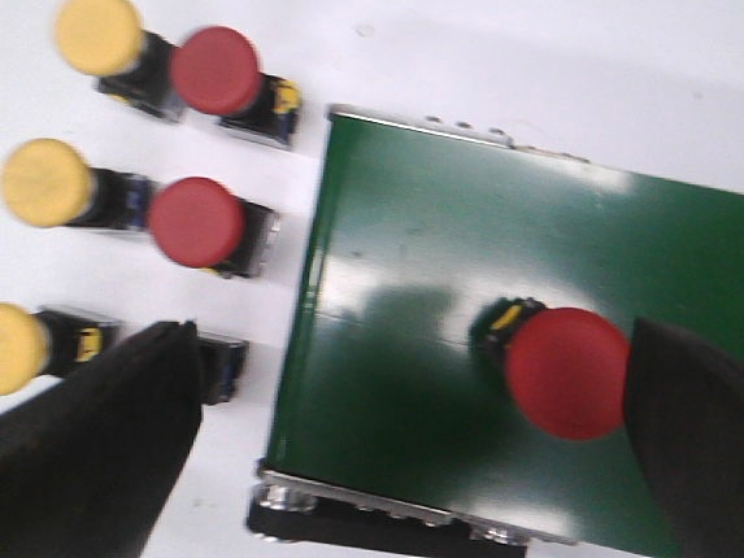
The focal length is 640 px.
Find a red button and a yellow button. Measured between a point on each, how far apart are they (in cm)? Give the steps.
Red button: pixel (195, 217), depth ≈ 26.1 cm
Yellow button: pixel (99, 35), depth ≈ 27.0 cm
Offset in the image plane ≈ 8.8 cm
Depth offset = 27.0 − 26.1 = 0.9 cm
Straight-line distance = √(offset in the image plane² + depth offset²) = √(8.8² + 0.9²) = 8.8 cm
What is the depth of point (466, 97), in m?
0.34
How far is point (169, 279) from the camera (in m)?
0.33
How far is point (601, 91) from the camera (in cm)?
34.2
